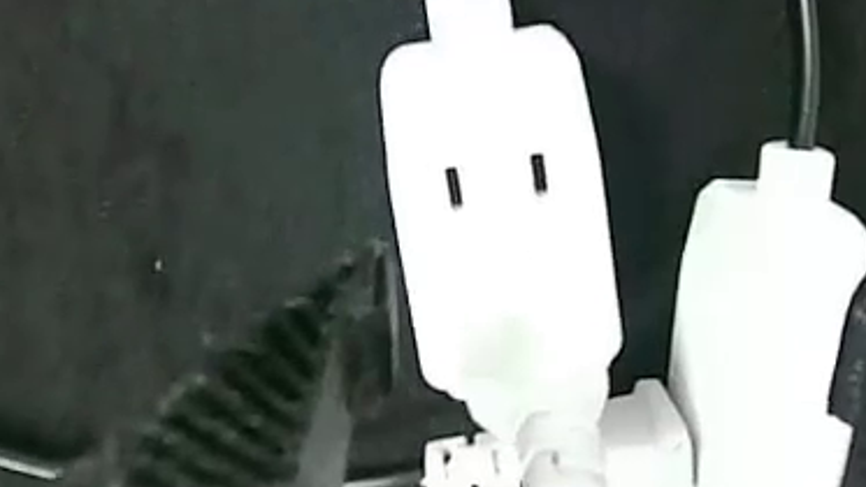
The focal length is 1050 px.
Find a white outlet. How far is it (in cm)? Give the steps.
Location: (498, 212)
Edges: (396, 227), (605, 195)
Apparent size = √((605 − 396)² + (227 − 195)²) = 211 px
Physical size ≈ 2.8 cm
Distance from the camera = focal length × physical size ÷ apparent size = 1050 × 2.8 ÷ 211 = 13.9 cm
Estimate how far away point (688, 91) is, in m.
0.166
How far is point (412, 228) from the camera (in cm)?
14.0
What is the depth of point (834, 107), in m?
0.168
